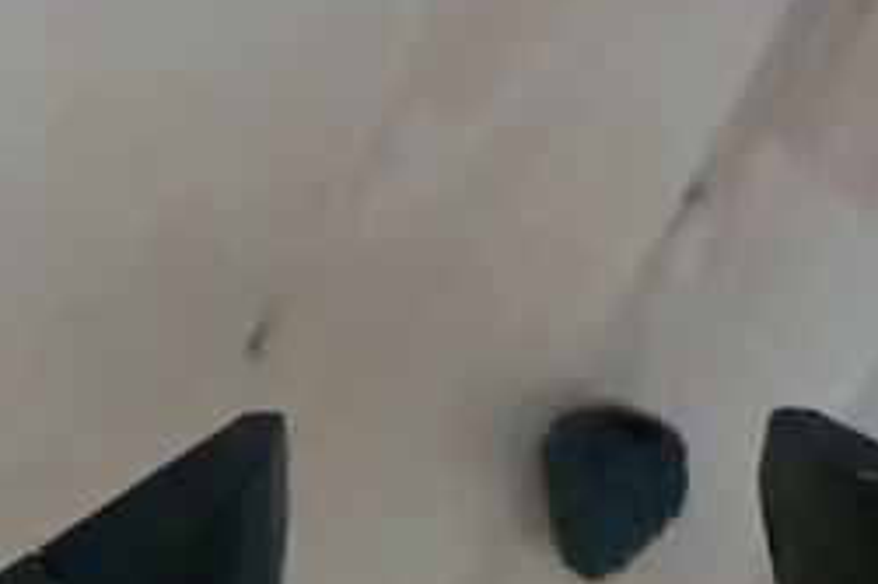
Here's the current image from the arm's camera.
(1) Work out how far the small dark berry is from the camera's viewpoint. I need it in meters. A rough figure will do. Format: JSON
Solution: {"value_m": 0.18}
(2) Exceeds 0.01 m in width: the small dark berry? Format: JSON
Solution: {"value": true}
